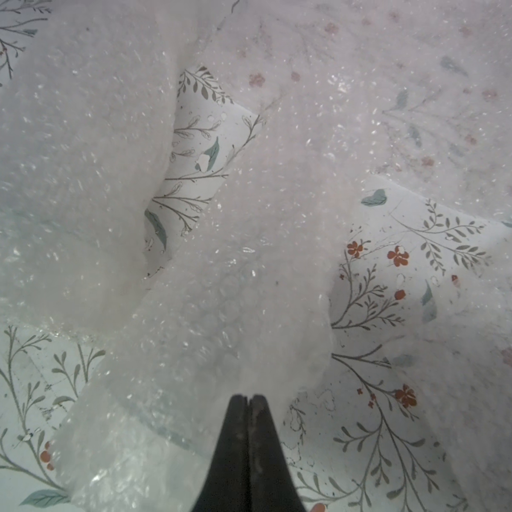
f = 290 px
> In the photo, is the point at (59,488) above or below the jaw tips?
In the photo, the point at (59,488) is below the jaw tips.
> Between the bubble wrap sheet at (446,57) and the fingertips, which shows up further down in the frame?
In the frame, the fingertips appear further down.
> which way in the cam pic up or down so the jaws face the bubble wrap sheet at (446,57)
Up from the camera's view.
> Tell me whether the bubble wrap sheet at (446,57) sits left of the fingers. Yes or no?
No.
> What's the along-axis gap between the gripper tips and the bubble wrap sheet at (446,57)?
294 mm along the approach axis.
